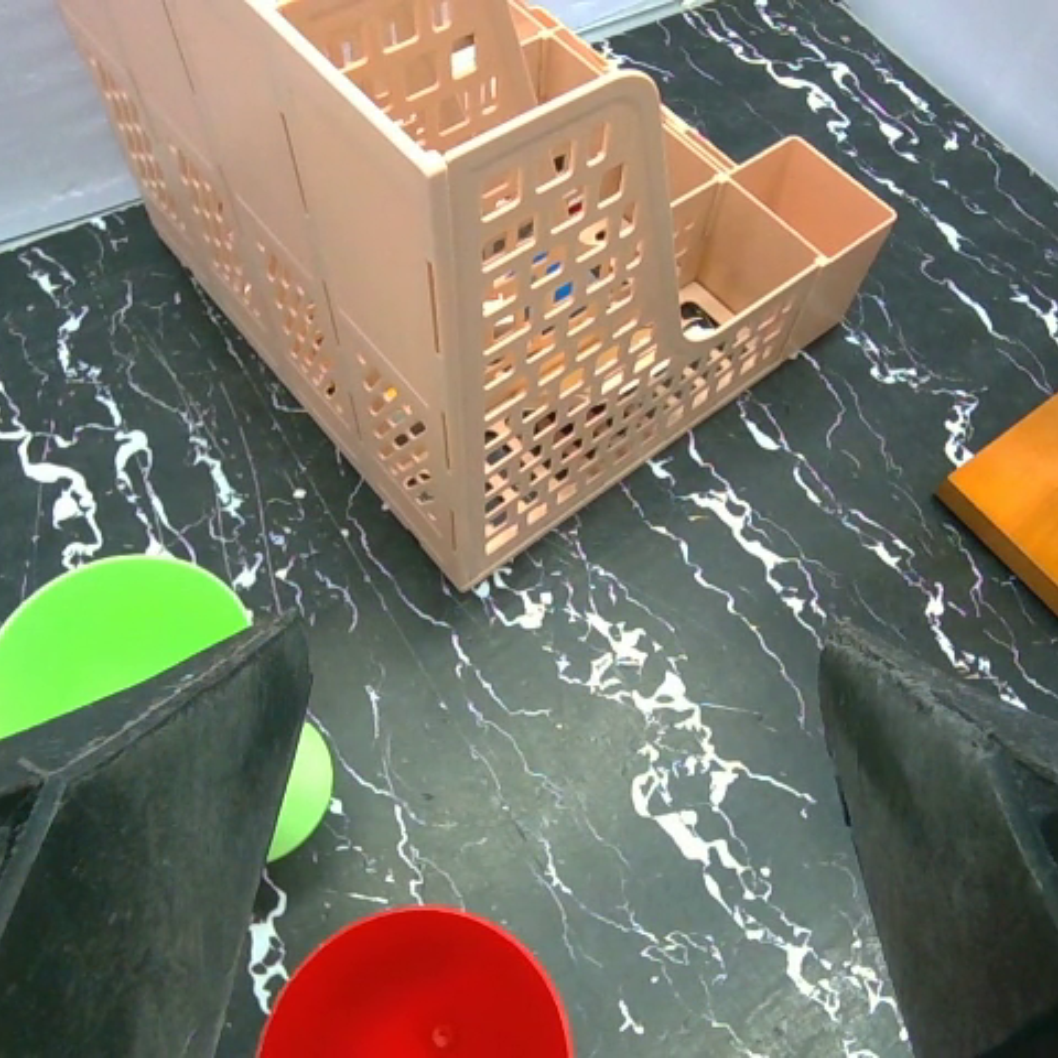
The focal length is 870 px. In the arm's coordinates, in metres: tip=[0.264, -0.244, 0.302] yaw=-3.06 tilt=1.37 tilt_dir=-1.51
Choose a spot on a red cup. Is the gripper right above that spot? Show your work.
Red cup: pixel (413, 981)
Where the gripper would land: (502, 869)
Offset right in the image ≈ -0.032 m
Offset up in the image ≈ -0.049 m
Image right, in the arm's axes = (cos(yaw), sin(yaw)) = (cos(-3.06), sin(-3.06)) = (-0.997, -0.082)
Image up, in the arm's axes = (-sin(yaw), cos(yaw)) = (0.082, -0.997)
Move = offset right × image right + offset up × image up = -0.032 × (-0.997, -0.082) + (-0.049) × (0.082, -0.997) = (0.028, 0.051) m
Target = tip + move = (0.264, -0.244) + (0.028, 0.051) = (0.292, -0.193) m
Length of the move = √(0.028² + 0.051²) = 0.058 m
Lined up (within 0.02 m)? 0.058 ≥ 0.02, so no
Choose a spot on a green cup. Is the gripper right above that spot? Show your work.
Green cup: pixel (124, 618)
Where the gripper would land: (502, 869)
Offset right in the image ≈ -0.134 m
Offset up in the image ≈ 0.058 m
Image right, in the arm's axes = (cos(yaw), sin(yaw)) = (cos(-3.06), sin(-3.06)) = (-0.997, -0.082)
Image up, in the arm's axes = (-sin(yaw), cos(yaw)) = (0.082, -0.997)
Move = offset right × image right + offset up × image up = -0.134 × (-0.997, -0.082) + 0.058 × (0.082, -0.997) = (0.138, -0.047) m
Target = tip + move = (0.264, -0.244) + (0.138, -0.047) = (0.402, -0.291) m
Length of the move = √(0.138² + (-0.047)²) = 0.146 m
Lined up (within 0.02 m)? 0.146 ≥ 0.02, so no
